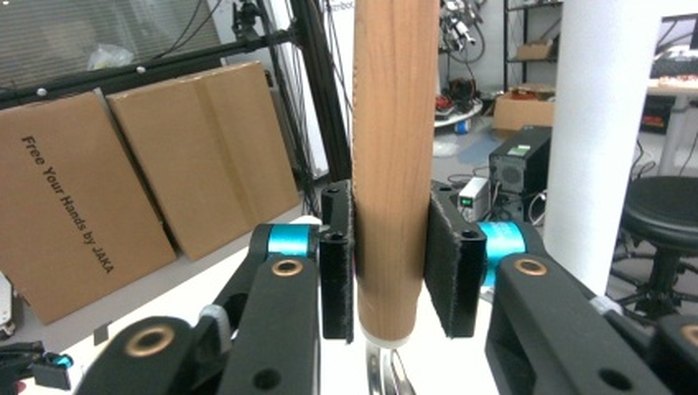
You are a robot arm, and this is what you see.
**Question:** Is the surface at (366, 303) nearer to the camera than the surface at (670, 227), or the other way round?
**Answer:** The surface at (366, 303).

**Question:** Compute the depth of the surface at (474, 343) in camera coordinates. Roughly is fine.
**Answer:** 17 in.

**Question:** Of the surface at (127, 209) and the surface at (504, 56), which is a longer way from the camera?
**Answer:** The surface at (504, 56).

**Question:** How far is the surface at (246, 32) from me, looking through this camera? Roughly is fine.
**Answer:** 58 in.

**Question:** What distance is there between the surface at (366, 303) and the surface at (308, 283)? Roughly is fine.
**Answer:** 2 in.

